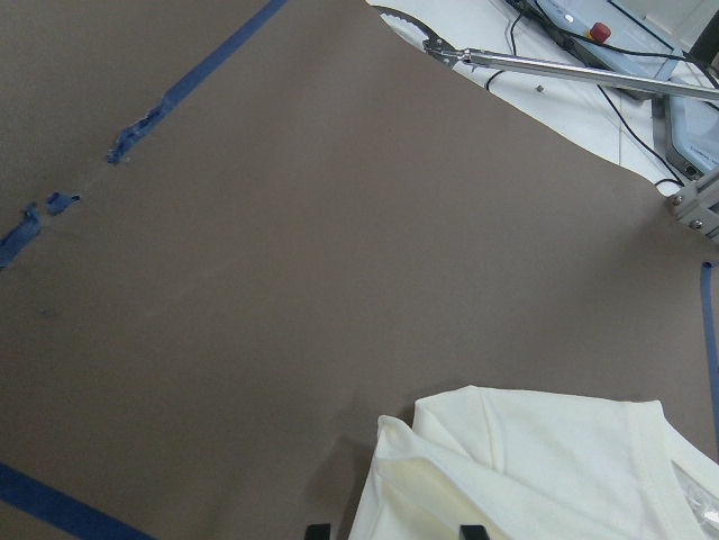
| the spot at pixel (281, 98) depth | 33.9cm |
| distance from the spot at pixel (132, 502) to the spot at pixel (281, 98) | 24.8cm |
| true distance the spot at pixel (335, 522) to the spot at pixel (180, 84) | 25.4cm |
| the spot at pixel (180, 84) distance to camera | 31.1cm |
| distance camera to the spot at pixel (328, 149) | 33.1cm |
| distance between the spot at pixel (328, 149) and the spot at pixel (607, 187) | 24.4cm |
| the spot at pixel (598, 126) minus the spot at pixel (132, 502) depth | 50.9cm |
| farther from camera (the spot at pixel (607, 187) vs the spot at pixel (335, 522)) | The spot at pixel (607, 187) |
